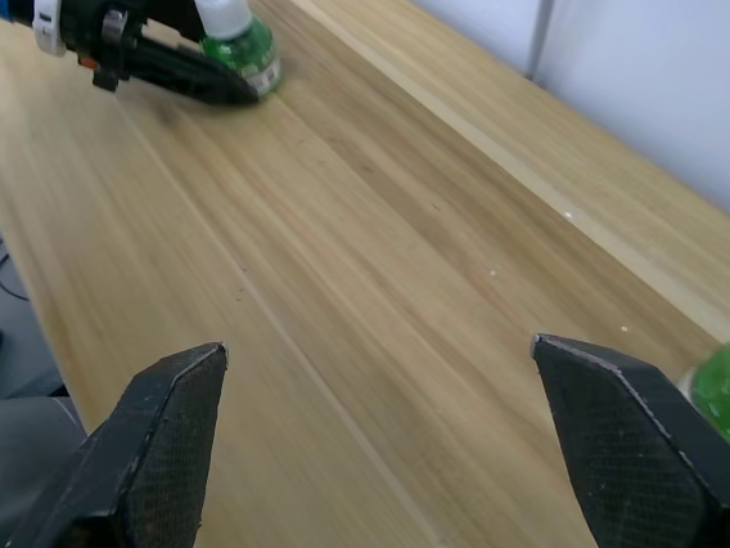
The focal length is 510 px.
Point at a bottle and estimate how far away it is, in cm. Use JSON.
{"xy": [240, 41], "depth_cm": 29.4}
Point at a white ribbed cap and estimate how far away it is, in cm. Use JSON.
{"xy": [226, 16], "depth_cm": 28.2}
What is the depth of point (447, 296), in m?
0.244
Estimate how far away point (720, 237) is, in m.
0.238
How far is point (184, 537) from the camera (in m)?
0.073
